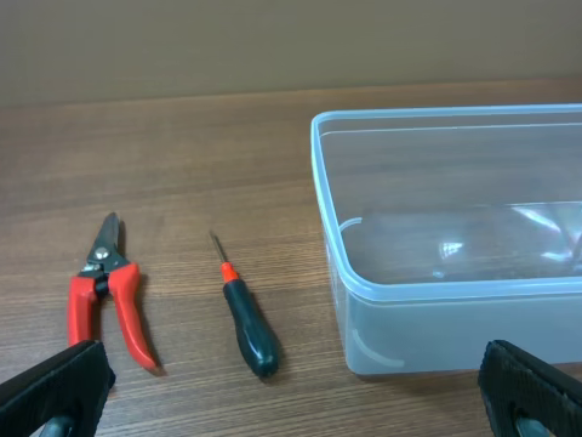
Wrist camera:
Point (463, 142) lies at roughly 0.324m from the camera.
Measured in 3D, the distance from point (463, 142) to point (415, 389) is 0.199m.
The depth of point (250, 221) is 0.364m.
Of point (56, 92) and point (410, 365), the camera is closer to point (410, 365).
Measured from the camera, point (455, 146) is 0.326m away.
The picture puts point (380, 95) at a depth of 0.576m.
